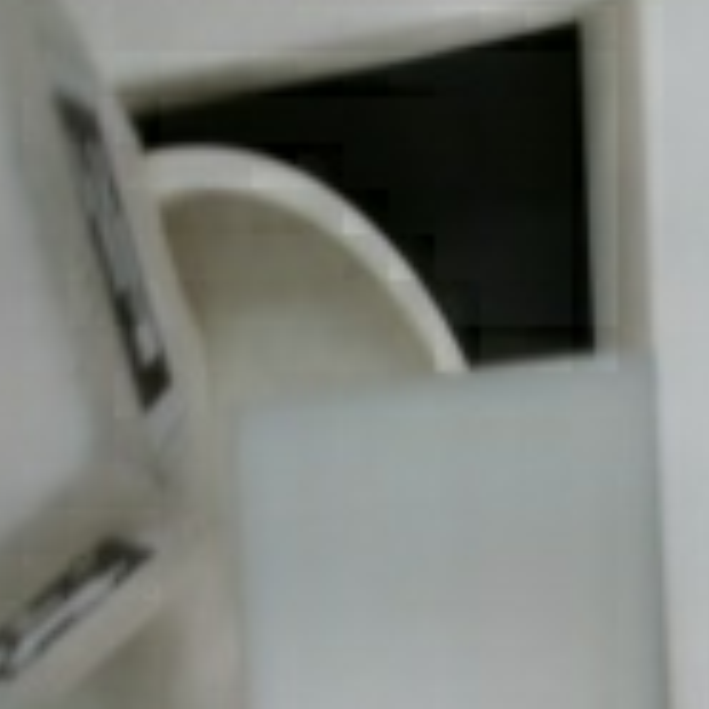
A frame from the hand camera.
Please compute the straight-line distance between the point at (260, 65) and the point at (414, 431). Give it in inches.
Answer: 2.4 in
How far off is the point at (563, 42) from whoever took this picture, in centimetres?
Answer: 16.1 cm
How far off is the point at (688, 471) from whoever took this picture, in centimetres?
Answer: 13.7 cm
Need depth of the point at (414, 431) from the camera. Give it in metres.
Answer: 0.082 m
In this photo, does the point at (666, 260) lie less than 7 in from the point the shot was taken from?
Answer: Yes
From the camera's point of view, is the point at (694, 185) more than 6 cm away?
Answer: Yes
